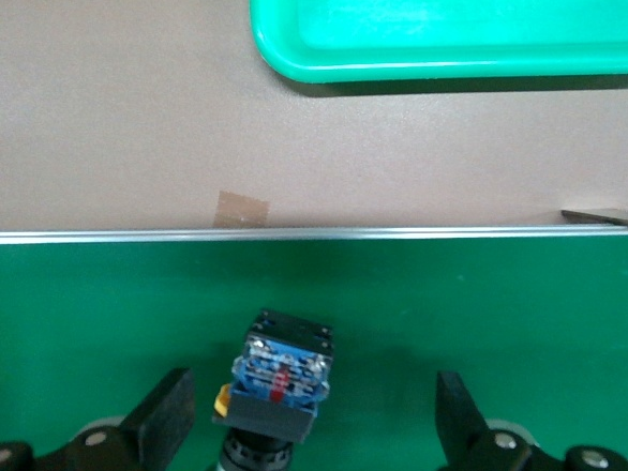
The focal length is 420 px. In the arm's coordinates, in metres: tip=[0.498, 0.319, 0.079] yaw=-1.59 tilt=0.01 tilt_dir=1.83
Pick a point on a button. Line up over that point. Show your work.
Button: at (277, 383)
Going straight down, the gripper lands at: (318, 381)
Gap right in the image ≈ -0.013 m
Gap up in the image ≈ 0.010 m
Image right, in the arm's axes = (cos(yaw), sin(yaw)) = (cos(-1.59), sin(-1.59)) = (-0.019, -1.000)
Image up, in the arm's axes = (-sin(yaw), cos(yaw)) = (1.000, -0.019)
Move = gap right × image right + gap up × image up = -0.013 × (-0.019, -1.000) + 0.010 × (1.000, -0.019) = (0.010, 0.013) m
Goal = tip + move = (0.498, 0.319) + (0.010, 0.013) = (0.508, 0.332) m
Distance to move = √(0.010² + 0.013²) = 0.016 m
Already lined up (within 0.02 m)? 0.016 < 0.02, so yes
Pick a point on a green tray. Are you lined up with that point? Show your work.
Green tray: at (461, 36)
Going straight down, the gripper lands at: (318, 381)
Gap right in the image ≈ 0.076 m
Gap up in the image ≈ 0.156 m
Image right, in the arm's axes = (cos(yaw), sin(yaw)) = (cos(-1.59), sin(-1.59)) = (-0.019, -1.000)
Image up, in the arm's axes = (-sin(yaw), cos(yaw)) = (1.000, -0.019)
Move = gap right × image right + gap up × image up = 0.076 × (-0.019, -1.000) + 0.156 × (1.000, -0.019) = (0.155, -0.079) m
Goal = tip + move = (0.498, 0.319) + (0.155, -0.079) = (0.653, 0.240) m
Distance to move = √(0.155² + (-0.079)²) = 0.174 m
Lined up (within 0.02 m)? 0.174 ≥ 0.02, so no
